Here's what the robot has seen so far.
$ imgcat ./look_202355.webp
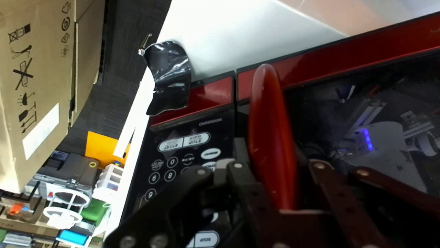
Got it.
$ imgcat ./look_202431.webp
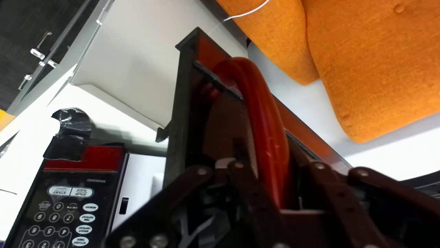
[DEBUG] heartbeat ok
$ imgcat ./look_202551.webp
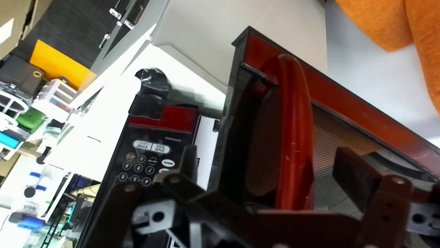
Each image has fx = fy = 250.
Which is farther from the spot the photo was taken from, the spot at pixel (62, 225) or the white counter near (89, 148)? spot at pixel (62, 225)
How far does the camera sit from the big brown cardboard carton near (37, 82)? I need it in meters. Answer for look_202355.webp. 0.778
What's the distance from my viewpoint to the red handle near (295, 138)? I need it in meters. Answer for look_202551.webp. 0.159
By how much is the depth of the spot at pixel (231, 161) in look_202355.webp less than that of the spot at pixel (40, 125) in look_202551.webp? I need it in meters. 2.232
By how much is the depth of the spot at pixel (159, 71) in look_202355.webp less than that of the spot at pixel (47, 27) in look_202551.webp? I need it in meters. 1.421
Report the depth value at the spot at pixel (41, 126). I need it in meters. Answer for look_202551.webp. 2.362
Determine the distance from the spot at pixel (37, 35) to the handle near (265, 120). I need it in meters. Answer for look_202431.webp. 1.607
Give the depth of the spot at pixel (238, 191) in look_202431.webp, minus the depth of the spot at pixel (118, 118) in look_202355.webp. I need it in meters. -1.700
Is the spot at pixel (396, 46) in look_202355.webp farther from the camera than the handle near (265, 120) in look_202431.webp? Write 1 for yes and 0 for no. 1
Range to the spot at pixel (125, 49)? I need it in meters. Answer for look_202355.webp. 1.384
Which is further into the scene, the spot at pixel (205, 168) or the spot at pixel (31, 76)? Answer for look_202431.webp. spot at pixel (31, 76)
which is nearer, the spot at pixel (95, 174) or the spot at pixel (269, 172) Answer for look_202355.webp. spot at pixel (269, 172)
